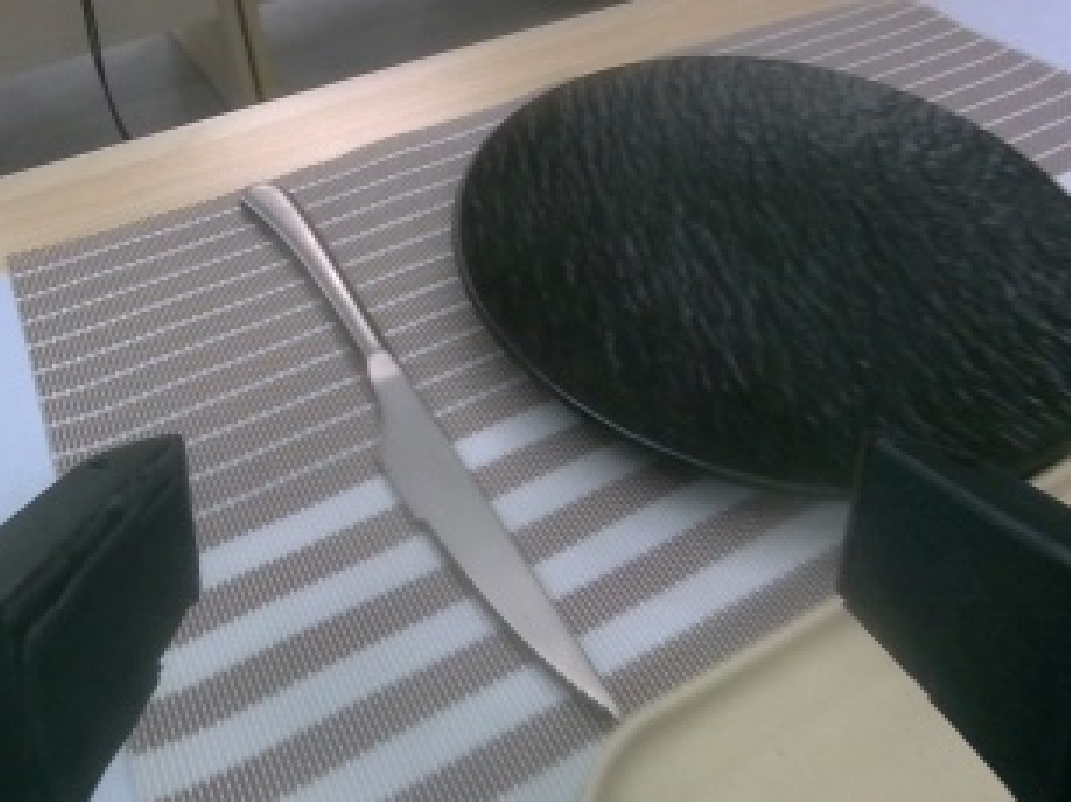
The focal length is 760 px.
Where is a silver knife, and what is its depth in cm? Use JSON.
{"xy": [404, 422], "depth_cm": 23.0}
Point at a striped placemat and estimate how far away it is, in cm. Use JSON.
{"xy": [190, 351], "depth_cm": 25.0}
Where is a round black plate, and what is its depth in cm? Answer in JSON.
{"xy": [785, 246], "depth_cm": 26.3}
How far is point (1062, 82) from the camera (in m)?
0.336
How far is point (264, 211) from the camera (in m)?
0.284
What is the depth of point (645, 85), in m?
0.300
